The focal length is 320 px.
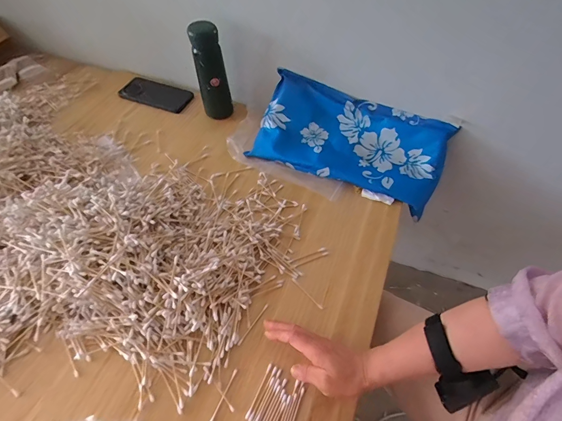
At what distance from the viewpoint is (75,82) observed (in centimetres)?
79.4

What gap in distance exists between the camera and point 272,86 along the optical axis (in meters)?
0.71

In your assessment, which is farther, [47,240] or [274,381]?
[47,240]

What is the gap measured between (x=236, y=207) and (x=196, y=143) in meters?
0.19

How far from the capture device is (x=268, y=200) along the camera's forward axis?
594 mm

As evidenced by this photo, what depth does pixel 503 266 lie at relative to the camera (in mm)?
739

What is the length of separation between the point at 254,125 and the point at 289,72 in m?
0.13

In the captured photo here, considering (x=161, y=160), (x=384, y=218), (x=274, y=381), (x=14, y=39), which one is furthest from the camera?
(x=14, y=39)

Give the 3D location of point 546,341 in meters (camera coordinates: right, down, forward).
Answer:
(0.251, 0.124, 0.283)

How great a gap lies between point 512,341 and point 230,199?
461mm

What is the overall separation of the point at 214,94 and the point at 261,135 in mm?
140

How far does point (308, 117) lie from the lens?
2.091 feet

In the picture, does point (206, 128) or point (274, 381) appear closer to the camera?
point (274, 381)

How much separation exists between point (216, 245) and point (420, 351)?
1.103ft

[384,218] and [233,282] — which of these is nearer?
[233,282]

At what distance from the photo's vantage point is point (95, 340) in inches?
18.76

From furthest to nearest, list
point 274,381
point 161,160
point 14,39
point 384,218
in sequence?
point 14,39 → point 161,160 → point 384,218 → point 274,381

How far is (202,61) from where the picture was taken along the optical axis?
2.072ft

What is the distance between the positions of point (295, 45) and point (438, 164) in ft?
1.13

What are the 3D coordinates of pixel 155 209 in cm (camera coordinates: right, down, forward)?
(-19.4, -0.2, 53.5)

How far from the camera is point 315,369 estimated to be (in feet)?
1.29

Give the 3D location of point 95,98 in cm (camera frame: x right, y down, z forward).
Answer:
(-39.8, -24.4, 75.1)

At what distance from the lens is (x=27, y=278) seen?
48.0 centimetres
